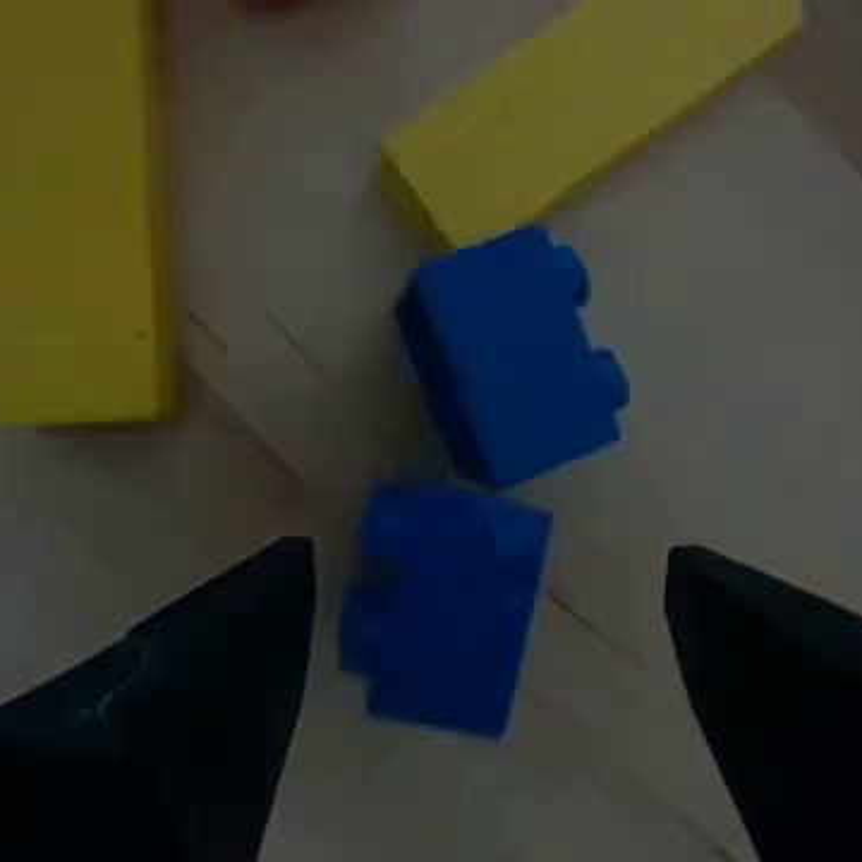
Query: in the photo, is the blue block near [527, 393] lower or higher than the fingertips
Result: Higher.
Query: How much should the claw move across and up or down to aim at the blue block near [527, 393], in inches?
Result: right 0 and up 1
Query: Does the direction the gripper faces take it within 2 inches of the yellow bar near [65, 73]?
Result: No.
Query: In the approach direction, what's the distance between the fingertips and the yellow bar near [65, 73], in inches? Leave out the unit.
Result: 1
